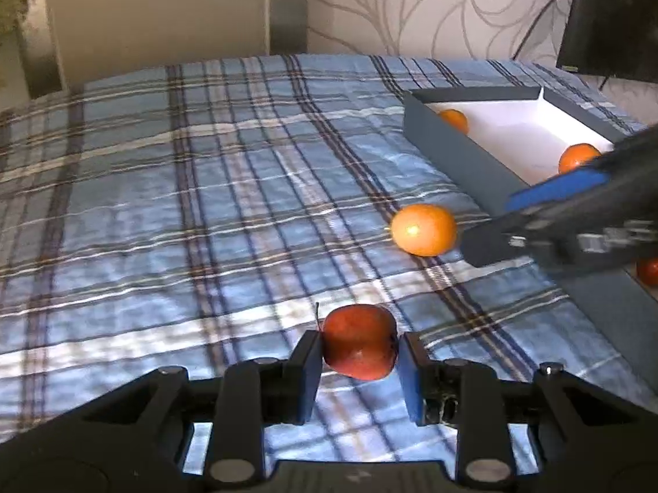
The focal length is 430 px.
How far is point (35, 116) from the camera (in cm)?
33.7
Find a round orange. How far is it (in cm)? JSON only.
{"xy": [421, 229], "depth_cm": 24.4}
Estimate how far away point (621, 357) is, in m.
0.20
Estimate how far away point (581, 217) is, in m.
0.13
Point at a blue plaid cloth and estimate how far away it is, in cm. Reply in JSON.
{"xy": [109, 231], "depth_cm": 25.8}
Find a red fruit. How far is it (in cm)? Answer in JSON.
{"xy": [360, 333], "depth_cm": 14.9}
